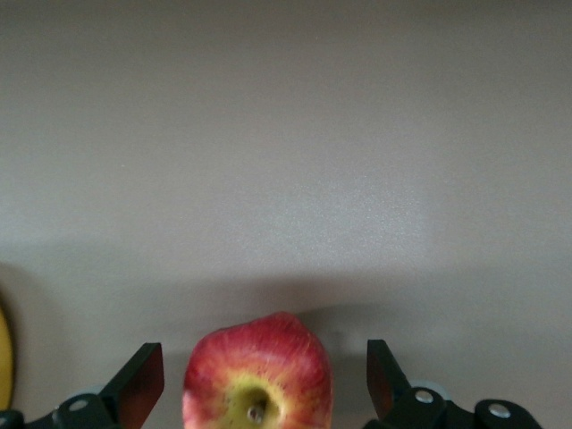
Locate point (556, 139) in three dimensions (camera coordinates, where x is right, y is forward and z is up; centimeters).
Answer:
(15.7, 20.2, 4.6)

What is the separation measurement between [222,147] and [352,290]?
0.12 metres

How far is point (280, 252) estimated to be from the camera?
20.2 cm

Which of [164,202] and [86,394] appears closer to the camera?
[86,394]

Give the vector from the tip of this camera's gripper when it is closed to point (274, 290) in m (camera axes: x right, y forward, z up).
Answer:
(0.002, 0.036, 0.020)

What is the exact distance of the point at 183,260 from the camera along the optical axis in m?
0.20

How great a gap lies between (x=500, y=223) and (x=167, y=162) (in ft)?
0.66

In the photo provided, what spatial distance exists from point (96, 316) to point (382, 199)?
0.18m

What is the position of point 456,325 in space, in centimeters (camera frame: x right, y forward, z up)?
(9.3, 19.2, -6.0)

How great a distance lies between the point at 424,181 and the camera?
203 millimetres

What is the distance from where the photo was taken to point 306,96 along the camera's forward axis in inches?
8.36

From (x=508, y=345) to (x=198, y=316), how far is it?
6.87 inches

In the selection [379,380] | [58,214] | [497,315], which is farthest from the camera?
[58,214]

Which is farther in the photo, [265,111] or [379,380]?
[265,111]

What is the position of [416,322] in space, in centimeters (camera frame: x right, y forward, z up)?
(7.2, 19.3, -5.8)

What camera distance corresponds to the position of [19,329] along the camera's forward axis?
0.20m

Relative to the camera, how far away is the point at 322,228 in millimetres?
203

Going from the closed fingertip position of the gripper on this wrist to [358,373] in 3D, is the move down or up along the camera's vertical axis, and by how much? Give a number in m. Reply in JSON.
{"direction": "down", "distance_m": 0.024}

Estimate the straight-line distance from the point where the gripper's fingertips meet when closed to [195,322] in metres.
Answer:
0.06

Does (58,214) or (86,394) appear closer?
(86,394)

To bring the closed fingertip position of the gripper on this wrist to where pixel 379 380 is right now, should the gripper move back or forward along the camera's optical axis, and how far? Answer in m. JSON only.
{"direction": "back", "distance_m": 0.036}

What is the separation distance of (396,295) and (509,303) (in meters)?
0.06

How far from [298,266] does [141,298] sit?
0.309 feet

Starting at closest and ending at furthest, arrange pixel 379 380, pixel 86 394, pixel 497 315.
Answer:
pixel 86 394, pixel 379 380, pixel 497 315

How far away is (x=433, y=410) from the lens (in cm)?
9.8

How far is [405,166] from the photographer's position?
204 mm

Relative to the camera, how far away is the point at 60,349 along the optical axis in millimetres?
202
